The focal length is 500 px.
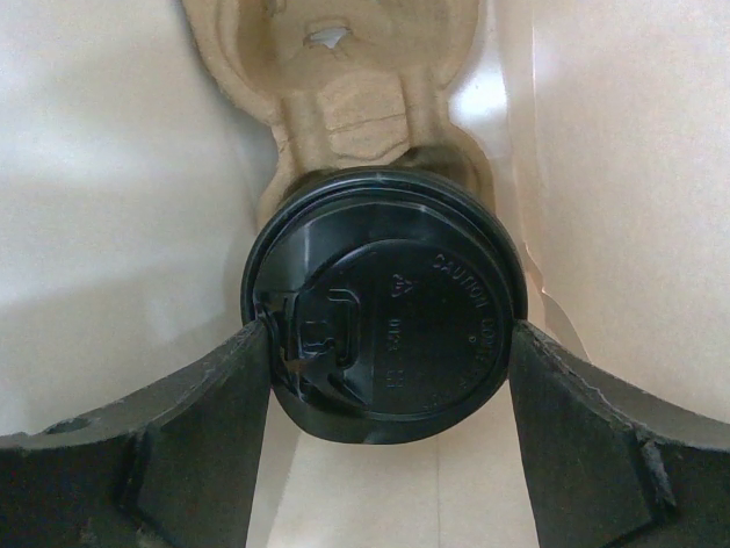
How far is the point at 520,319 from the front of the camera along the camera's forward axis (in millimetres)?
141

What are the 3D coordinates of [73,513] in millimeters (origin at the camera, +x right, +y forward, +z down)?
(-33, 60, 28)

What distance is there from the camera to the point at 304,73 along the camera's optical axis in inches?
6.89

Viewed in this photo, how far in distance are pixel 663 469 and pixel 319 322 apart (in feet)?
0.316

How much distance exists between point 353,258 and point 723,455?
0.323 ft

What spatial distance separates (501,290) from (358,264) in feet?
0.132

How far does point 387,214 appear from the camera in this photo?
133 mm

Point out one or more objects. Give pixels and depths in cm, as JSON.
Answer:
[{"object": "lidded coffee cup", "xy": [395, 285], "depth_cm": 13.7}, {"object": "carrier", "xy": [354, 110], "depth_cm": 17.1}]

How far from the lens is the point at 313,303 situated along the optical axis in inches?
5.52

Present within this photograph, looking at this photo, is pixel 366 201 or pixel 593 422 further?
pixel 366 201

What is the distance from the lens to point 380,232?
0.440 feet

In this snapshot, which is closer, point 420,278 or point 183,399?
point 183,399

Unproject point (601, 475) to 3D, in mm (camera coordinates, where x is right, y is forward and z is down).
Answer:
(39, 79, 33)

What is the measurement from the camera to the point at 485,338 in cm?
14.1

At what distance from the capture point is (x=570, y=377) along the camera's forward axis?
9.6cm

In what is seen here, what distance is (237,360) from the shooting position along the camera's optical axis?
11.4 cm

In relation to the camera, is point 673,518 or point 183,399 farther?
point 183,399
